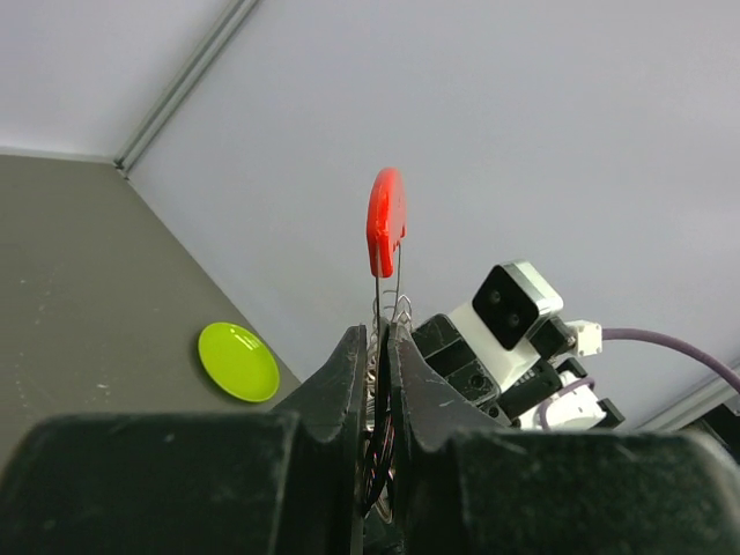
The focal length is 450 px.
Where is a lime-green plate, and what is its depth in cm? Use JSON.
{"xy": [239, 363], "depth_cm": 73.6}
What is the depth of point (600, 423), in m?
0.507
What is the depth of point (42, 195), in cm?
67.1
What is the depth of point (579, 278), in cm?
73.7
